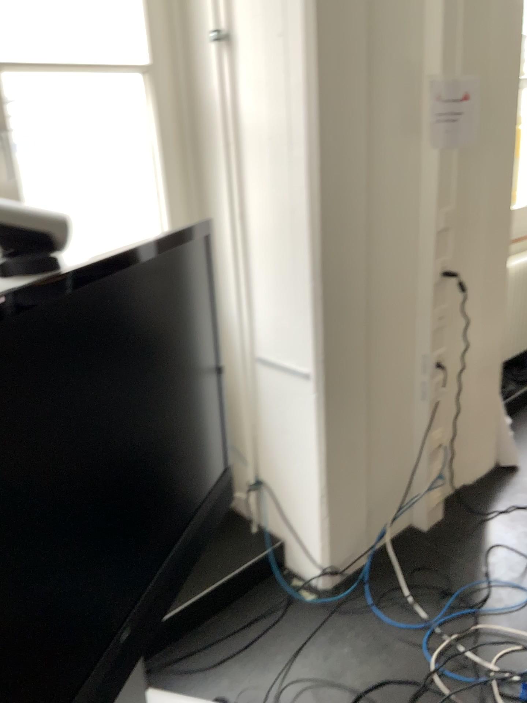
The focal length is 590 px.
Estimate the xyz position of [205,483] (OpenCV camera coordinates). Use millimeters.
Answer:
(-154, 379, 1610)

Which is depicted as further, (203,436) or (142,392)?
(203,436)

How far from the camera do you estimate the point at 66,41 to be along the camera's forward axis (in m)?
1.76

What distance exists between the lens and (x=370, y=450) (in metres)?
2.25

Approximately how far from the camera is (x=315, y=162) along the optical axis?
5.53 feet

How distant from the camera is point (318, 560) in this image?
7.11 feet

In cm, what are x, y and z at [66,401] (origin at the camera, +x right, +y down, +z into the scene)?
(-33, 9, 98)

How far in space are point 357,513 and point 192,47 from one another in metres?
1.73

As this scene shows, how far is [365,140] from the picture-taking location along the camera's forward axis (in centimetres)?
184

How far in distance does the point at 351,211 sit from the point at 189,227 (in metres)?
0.60

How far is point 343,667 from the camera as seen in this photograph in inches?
73.2

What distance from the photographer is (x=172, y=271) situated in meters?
1.37

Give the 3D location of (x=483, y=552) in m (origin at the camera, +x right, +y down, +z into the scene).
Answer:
(0.87, 0.82, 2.32)

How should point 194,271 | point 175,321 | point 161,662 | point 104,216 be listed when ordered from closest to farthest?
point 175,321 < point 194,271 < point 161,662 < point 104,216

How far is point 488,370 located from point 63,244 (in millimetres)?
2174

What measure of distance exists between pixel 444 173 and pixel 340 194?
20.4 inches

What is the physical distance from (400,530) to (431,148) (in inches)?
59.1

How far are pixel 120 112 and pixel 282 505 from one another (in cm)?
155

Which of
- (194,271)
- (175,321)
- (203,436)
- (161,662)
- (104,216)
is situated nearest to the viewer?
(175,321)

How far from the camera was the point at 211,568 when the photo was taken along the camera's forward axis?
210 cm

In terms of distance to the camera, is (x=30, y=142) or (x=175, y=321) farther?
(x=30, y=142)

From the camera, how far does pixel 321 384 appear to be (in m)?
1.92

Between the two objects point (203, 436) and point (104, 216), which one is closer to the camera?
point (203, 436)
